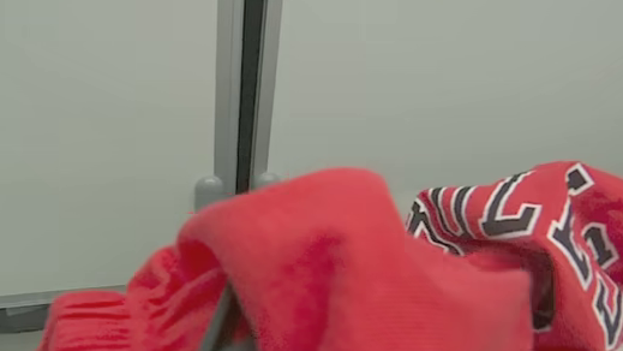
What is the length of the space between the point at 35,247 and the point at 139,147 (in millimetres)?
191

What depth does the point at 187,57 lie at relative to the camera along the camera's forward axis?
27.34 inches

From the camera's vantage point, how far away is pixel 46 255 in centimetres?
74.1

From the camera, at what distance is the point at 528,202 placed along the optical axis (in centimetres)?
25.6

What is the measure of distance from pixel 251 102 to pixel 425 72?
23.1 cm

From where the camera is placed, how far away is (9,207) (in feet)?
2.297

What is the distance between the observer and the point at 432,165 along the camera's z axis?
0.855m

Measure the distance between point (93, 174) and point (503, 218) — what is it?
581mm

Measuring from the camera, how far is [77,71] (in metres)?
0.664

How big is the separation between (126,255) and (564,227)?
64.4cm

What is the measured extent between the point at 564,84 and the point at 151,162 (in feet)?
1.891

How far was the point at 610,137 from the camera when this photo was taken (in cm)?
91.3

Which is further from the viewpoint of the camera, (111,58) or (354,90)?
(354,90)

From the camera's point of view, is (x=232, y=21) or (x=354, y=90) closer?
(x=232, y=21)

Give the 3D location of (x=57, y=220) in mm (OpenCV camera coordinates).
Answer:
(-323, 57, 726)

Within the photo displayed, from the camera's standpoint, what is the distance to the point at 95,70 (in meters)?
0.668

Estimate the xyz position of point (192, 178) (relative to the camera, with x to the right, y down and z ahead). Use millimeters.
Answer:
(-156, 5, 760)

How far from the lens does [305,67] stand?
0.745 m

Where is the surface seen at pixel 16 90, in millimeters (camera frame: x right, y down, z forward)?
(-330, -94, 650)

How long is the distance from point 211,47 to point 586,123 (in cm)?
55.8
